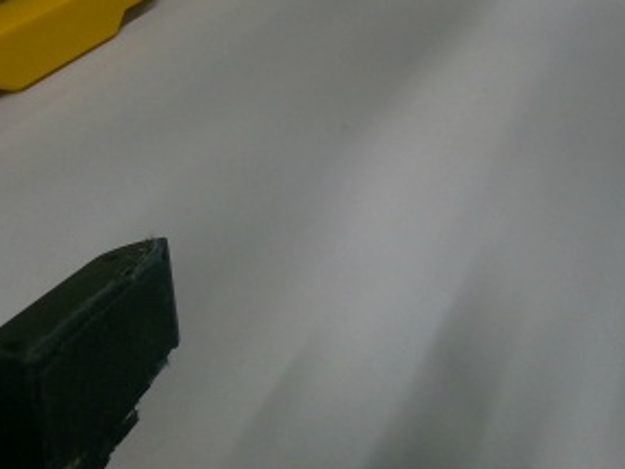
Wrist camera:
[request] How far into the scene is the spot at x=578, y=238, counting from the camera? In inches, please. Return JSON.
[reply] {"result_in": 6.7}
[request] how far away is the spot at x=129, y=262 from the camera in this shot
In inches, please. Return JSON.
[reply] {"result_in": 3.1}
[request] please estimate depth for the spot at x=262, y=443
In inches, please. Return JSON.
[reply] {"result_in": 5.1}
[request] how far is the spot at x=284, y=269 from the spot at x=578, y=238 in real life
In inches, please. Return JSON.
[reply] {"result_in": 4.4}
[request] Depth check: which is nearer the camera, the spot at x=284, y=269 or the spot at x=129, y=51? Return JSON.
[reply] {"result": "spot at x=284, y=269"}
[request] How far into the scene is the spot at x=207, y=339, counting from the camera? In inches, please. Return JSON.
[reply] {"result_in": 5.7}
[request] How far is the spot at x=207, y=339 away from the spot at x=92, y=103? In inches, please. Return JSON.
[reply] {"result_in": 4.5}
